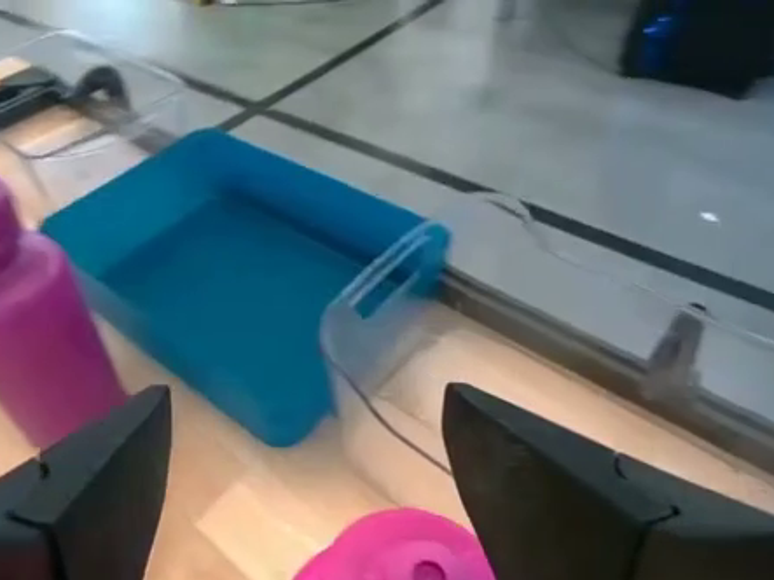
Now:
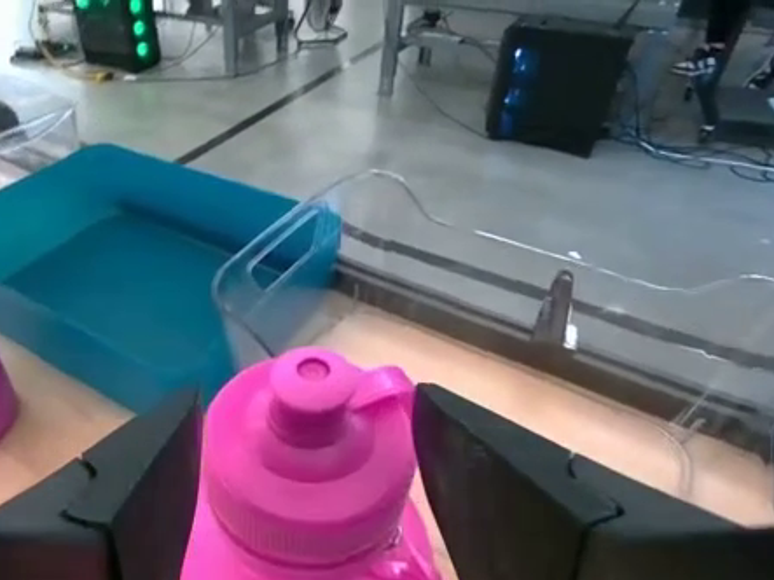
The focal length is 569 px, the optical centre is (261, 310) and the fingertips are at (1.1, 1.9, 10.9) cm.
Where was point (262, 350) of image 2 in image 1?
[356, 395]
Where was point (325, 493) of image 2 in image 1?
out of view
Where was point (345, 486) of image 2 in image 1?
out of view
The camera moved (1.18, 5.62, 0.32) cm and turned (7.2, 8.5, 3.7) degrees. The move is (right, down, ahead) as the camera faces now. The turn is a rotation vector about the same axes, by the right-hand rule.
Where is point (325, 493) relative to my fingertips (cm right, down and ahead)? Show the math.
Match in image 1: out of view, so can't triangulate
Depth ≈ 11.2 cm
Right of the camera = (x − centre x) × depth ÷ focal length = (325 − 261) × 11.2 ÷ 569 = 1.3 cm
Down from the camera = (y − centre y) × depth ÷ focal length = (493 − 310) × 11.2 ÷ 569 = 3.6 cm
Offset = (right, down, depth) − fingertips = (1.3, 3.6, 11.2) − (1.1, 1.9, 10.9) = (0.2, 1.7, 0.3) cm
Is that point where the fingertips would close? maybe
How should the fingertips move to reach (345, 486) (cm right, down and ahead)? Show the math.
Match in image 1: out of view, so can't triangulate
Depth ≈ 11.3 cm
Right of the camera = (x − centre x) × depth ÷ focal length = (345 − 261) × 11.3 ÷ 569 = 1.7 cm
Down from the camera = (y − centre y) × depth ÷ focal length = (486 − 310) × 11.3 ÷ 569 = 3.5 cm
Offset = (right, down, depth) − fingertips = (1.7, 3.5, 11.3) − (1.1, 1.9, 10.9) = (0.6, 1.6, 0.4) cm
Is that point where the fingertips would close? maybe
